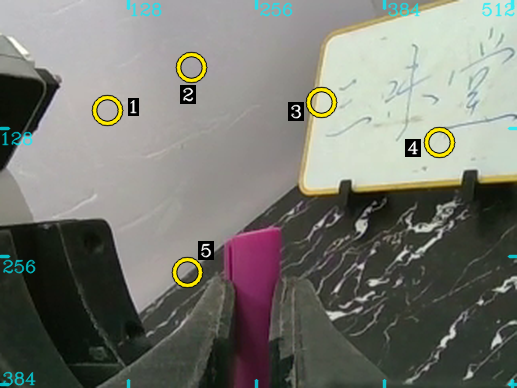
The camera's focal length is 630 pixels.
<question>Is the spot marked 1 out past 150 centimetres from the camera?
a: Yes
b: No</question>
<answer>b</answer>
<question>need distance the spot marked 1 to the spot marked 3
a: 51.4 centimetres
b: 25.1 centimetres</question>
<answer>b</answer>
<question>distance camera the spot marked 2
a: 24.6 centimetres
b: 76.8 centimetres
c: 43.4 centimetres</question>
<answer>b</answer>
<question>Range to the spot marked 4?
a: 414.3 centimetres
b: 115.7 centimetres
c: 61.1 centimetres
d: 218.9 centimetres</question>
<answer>c</answer>
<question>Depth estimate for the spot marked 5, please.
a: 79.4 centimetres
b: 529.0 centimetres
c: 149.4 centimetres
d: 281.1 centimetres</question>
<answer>a</answer>
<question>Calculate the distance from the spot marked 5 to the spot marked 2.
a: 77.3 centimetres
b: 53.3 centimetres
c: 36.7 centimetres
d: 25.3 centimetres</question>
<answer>d</answer>
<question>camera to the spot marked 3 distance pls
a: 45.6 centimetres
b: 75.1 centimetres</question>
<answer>b</answer>
